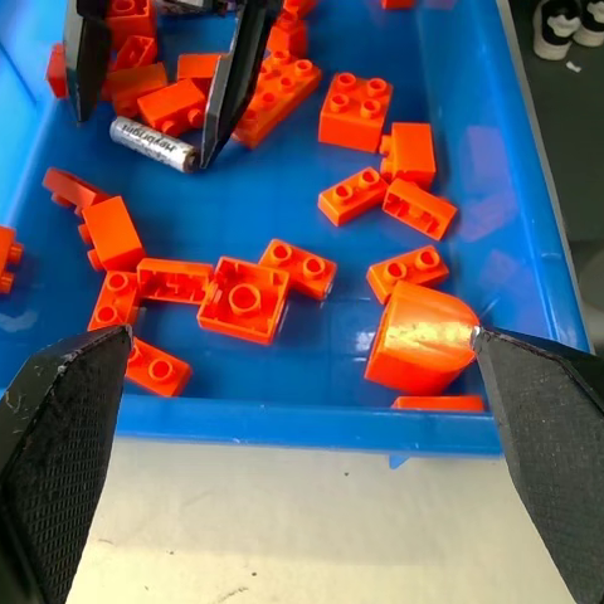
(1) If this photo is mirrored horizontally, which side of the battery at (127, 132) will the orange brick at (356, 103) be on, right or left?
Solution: Left.
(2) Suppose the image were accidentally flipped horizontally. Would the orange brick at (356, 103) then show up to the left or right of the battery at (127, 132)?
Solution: Left.
